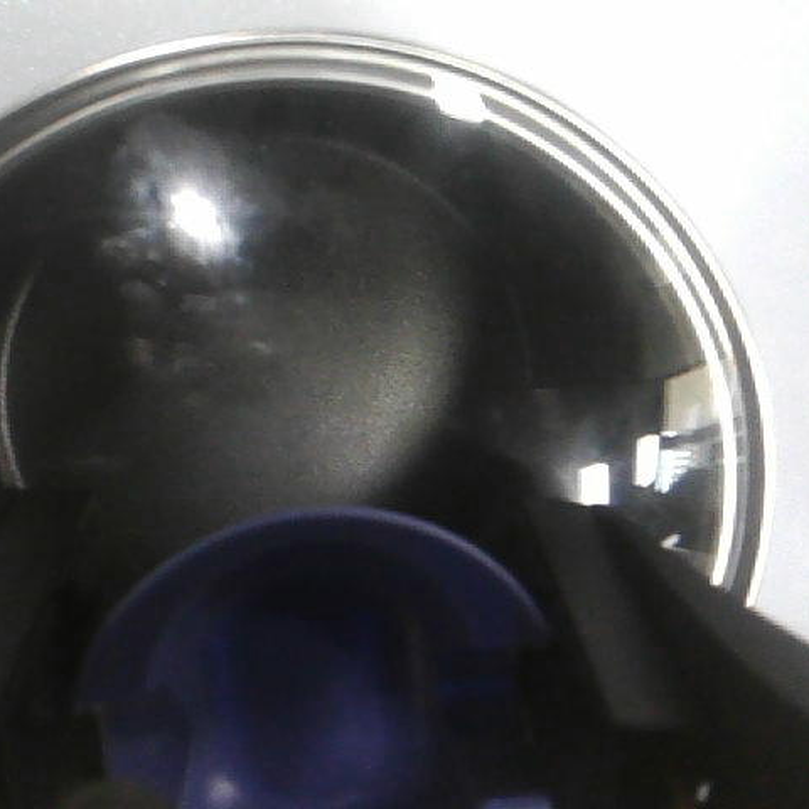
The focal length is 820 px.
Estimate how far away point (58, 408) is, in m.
0.216
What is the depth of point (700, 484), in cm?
15.6
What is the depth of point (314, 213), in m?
0.210
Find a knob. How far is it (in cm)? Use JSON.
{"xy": [316, 642], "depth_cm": 10.6}
